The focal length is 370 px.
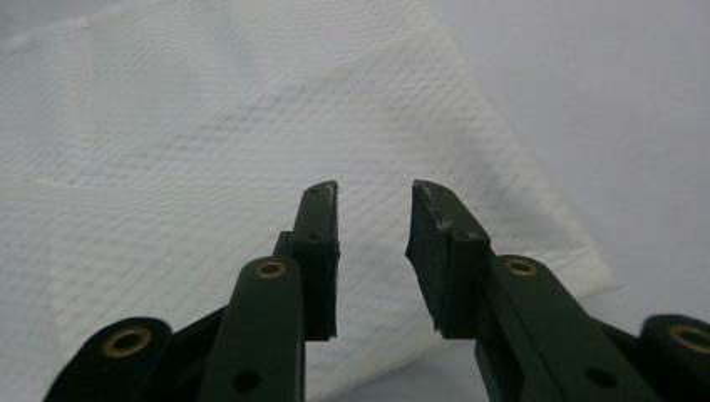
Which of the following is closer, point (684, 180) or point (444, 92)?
point (684, 180)

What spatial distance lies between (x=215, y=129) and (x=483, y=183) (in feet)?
0.462

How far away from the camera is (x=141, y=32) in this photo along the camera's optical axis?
9.71 inches

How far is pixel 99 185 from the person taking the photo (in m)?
0.192

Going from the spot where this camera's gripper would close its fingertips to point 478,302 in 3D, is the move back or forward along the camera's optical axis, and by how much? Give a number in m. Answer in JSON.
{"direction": "back", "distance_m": 0.036}

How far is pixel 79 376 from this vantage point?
0.163ft

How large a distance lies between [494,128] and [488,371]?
12.7 cm

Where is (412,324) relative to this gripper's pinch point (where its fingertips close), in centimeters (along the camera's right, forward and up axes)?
(1.3, 2.5, -4.0)

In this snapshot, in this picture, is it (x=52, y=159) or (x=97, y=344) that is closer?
(x=97, y=344)

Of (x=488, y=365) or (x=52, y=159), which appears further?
(x=52, y=159)

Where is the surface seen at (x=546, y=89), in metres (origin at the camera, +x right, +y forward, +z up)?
(0.094, 0.176, 0.054)

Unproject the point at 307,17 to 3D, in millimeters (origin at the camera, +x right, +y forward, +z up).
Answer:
(-30, 229, 116)

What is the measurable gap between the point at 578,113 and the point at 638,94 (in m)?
0.029

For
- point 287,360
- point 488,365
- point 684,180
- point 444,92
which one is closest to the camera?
point 287,360

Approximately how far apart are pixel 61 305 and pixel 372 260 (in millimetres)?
142

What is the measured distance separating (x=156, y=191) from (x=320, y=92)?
0.099m

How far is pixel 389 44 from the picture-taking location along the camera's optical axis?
20.6cm

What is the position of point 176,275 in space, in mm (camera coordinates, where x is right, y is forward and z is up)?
(-79, 161, -33)

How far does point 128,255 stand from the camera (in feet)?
0.557

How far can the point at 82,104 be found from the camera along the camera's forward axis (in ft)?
0.730

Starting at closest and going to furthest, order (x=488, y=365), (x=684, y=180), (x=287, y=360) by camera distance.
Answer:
(x=287, y=360) < (x=488, y=365) < (x=684, y=180)

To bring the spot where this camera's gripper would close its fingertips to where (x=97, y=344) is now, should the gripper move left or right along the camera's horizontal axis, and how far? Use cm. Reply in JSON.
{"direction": "left", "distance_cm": 4.9}

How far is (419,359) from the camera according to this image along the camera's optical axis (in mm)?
131

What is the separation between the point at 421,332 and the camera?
136mm

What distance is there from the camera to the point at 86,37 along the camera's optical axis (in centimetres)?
25.3

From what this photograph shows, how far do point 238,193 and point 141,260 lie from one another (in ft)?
0.175

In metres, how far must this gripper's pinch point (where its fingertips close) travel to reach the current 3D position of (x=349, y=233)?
0.048
